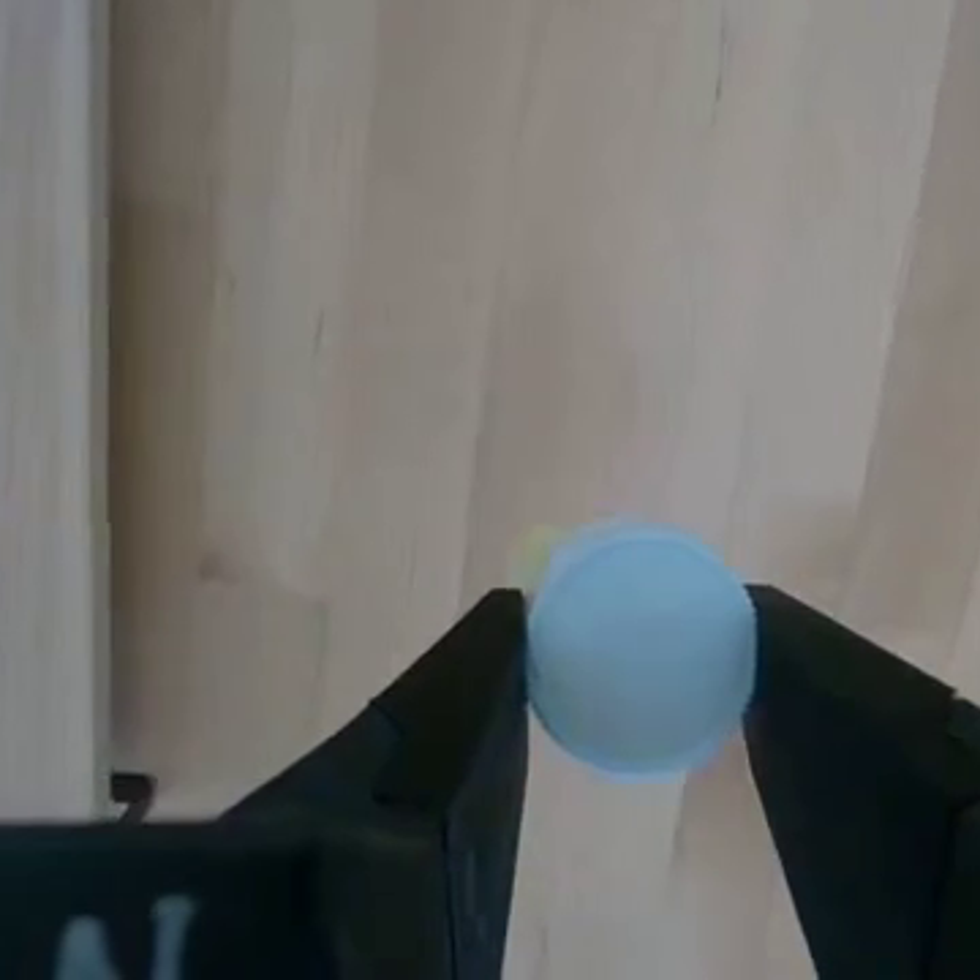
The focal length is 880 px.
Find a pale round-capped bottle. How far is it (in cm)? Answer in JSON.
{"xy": [638, 649], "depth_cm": 9.0}
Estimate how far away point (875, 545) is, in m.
0.321
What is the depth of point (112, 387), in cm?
30.6
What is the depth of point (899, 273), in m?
0.304
